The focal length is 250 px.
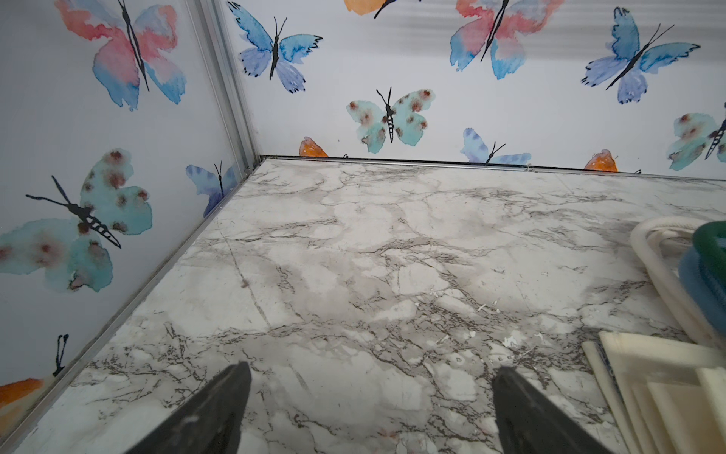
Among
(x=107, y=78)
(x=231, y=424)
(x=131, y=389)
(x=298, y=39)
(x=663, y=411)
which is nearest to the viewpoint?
(x=231, y=424)

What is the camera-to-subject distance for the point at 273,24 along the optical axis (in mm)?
385

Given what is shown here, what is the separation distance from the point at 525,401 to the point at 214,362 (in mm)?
215

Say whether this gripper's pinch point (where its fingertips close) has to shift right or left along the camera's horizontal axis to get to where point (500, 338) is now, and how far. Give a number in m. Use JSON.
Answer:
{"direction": "right", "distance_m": 0.114}

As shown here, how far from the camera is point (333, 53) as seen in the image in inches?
15.92

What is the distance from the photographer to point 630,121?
417 mm

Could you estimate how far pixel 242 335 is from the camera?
21.8 centimetres

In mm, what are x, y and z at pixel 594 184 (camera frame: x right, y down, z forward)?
(365, -70, 405)

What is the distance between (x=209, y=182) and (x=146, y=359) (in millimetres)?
310

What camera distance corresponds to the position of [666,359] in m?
0.179

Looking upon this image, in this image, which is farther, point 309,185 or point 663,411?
point 309,185

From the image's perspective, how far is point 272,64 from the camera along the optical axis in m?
0.417

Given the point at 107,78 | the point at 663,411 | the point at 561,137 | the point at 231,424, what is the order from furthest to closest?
the point at 561,137 > the point at 107,78 > the point at 663,411 > the point at 231,424

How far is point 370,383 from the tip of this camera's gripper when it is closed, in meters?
0.111

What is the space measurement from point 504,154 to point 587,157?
14.2 centimetres

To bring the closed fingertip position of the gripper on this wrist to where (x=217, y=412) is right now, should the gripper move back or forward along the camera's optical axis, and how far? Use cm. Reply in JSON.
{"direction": "back", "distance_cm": 2.0}

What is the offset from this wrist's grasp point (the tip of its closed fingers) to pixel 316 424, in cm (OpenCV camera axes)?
(-3.4, 7.2, 7.7)

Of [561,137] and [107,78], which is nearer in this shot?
[107,78]

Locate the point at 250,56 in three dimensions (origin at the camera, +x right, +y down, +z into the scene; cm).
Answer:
(-18.8, -26.6, 41.2)

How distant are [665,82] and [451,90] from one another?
1.018 feet

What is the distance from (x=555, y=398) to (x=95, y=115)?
498 mm

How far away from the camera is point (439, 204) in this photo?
0.362m

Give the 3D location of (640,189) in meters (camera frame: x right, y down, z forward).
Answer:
(0.427, -0.062, 0.396)

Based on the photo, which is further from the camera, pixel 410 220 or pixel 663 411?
pixel 410 220

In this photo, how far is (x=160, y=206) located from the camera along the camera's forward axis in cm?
35.5

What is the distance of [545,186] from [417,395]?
37.4cm

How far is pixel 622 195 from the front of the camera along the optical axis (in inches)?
15.08
